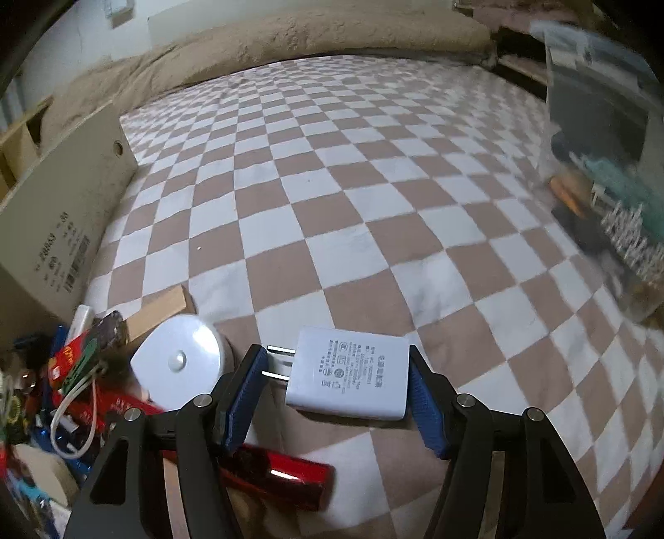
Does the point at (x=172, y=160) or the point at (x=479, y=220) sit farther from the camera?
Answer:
the point at (x=172, y=160)
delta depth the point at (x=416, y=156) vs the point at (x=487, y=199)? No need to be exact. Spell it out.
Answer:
thirty-three millimetres
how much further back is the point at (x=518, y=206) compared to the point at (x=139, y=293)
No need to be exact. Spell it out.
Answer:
thirty-eight millimetres
